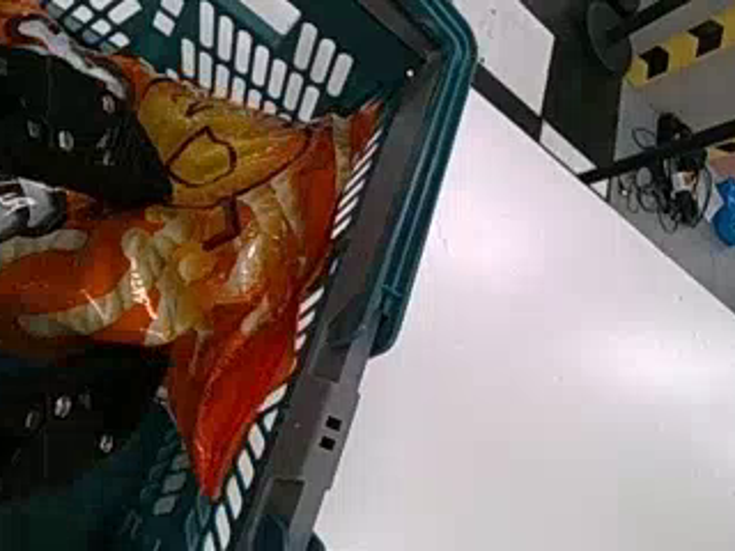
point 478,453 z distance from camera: 37.2 cm
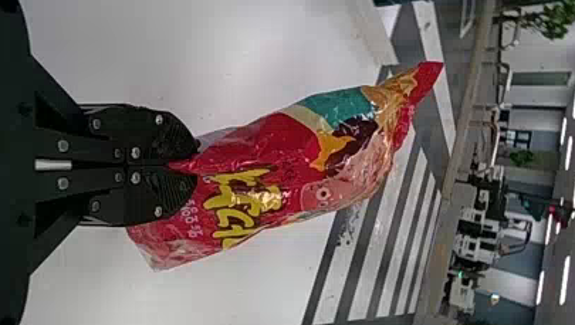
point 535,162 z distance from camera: 1232.7 cm
